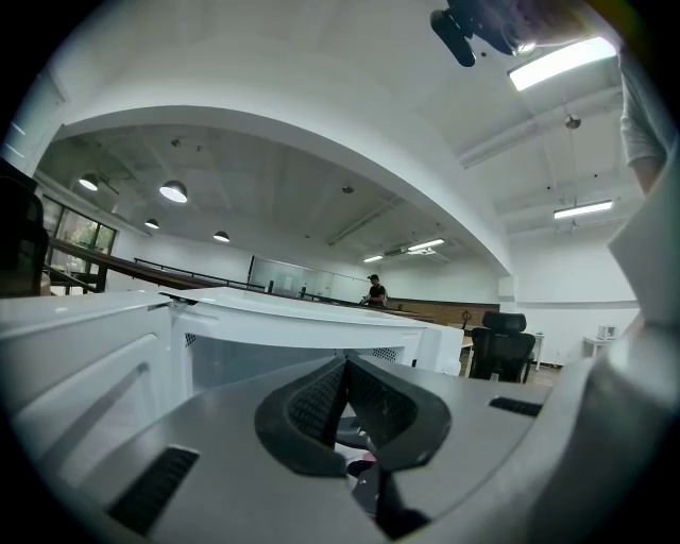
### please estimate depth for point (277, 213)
4632 mm

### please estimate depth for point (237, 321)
128 mm

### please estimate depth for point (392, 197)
3273 mm

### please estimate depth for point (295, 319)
153 mm

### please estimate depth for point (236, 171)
2934 mm

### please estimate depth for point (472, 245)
2131 mm

